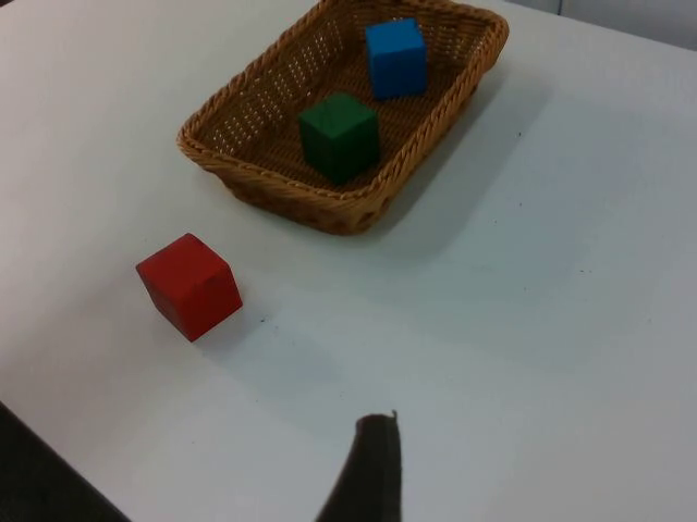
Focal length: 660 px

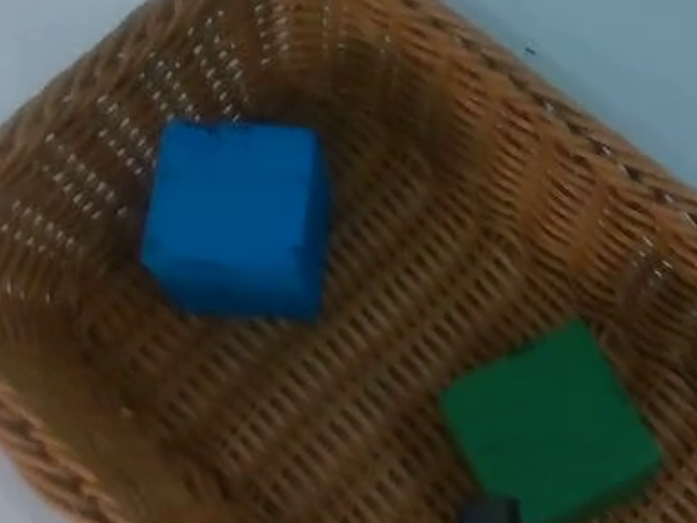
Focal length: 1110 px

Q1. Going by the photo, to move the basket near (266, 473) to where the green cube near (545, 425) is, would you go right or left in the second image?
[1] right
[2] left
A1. 1

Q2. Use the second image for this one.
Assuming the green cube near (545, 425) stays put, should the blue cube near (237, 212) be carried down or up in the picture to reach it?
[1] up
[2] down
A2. 2

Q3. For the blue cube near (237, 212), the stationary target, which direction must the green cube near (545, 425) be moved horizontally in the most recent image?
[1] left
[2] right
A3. 1

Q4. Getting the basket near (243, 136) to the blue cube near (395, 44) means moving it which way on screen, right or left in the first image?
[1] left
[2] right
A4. 2

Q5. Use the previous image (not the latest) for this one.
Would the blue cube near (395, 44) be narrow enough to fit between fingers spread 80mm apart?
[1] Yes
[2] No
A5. 1

